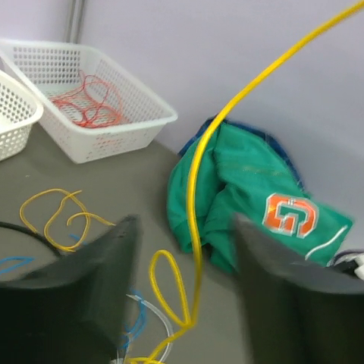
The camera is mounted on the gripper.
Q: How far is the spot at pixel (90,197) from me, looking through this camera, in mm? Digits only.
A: 519
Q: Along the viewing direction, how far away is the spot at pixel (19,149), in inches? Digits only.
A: 20.4
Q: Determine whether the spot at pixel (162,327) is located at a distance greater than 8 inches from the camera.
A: Yes
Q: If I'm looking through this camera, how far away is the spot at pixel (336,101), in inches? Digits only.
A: 22.7
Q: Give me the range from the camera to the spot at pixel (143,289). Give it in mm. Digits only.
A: 425
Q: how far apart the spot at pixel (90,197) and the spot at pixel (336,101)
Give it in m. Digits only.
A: 0.501
